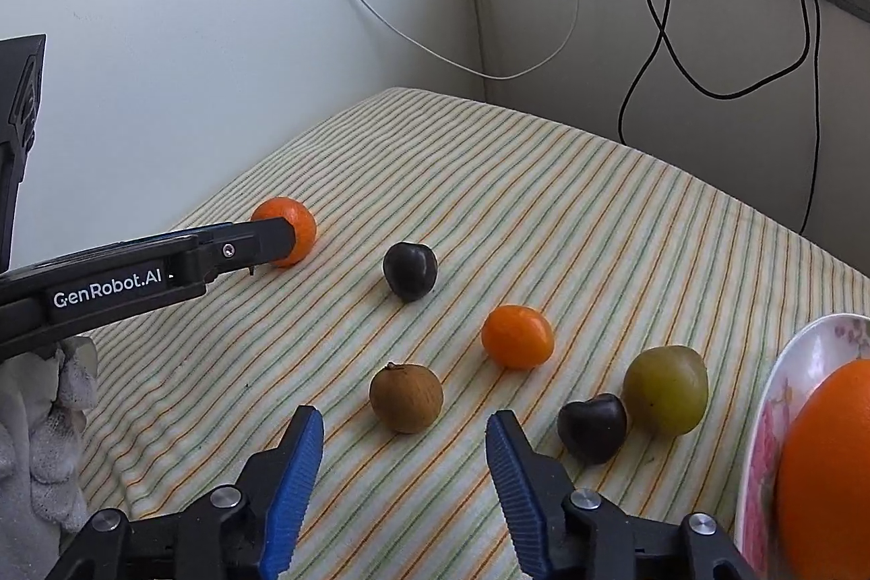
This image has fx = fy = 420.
Q: Does the small orange fruit near 519,339 have a width larger than 60 mm?
A: no
Q: Does the small brown fruit near 406,394 measure wider than 10 mm?
A: yes
Q: In the wrist camera's frame, what's the left/right, up/down and forward/back translation from the small brown fruit near 406,394 to the small orange fruit near 519,339? Measure in millimeters. Count right and up and forward as positive.
A: [41, 18, 8]
